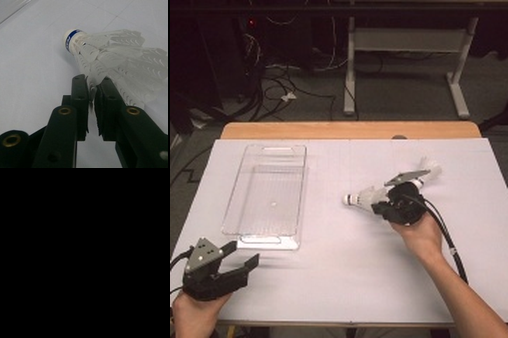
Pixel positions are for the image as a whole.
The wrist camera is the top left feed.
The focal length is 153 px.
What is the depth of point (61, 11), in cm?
20.7
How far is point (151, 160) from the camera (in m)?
0.046
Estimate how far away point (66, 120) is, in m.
0.066
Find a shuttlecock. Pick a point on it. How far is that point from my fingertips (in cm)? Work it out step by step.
Where the fingertips would meet: pixel (90, 92), depth ≈ 11.2 cm
Shuttlecock: pixel (115, 61), depth ≈ 11.3 cm
Ahead = object depth - fingertip depth = 11.3 - 11.2 = 0.1 cm
Right of the fingertips ≈ 1.9 cm
Down from the fingertips ≈ -2.3 cm
Distance = √(ahead² + right² + down²) = √(0.1² + 1.9² + (-2.3)²) = 3.0 cm
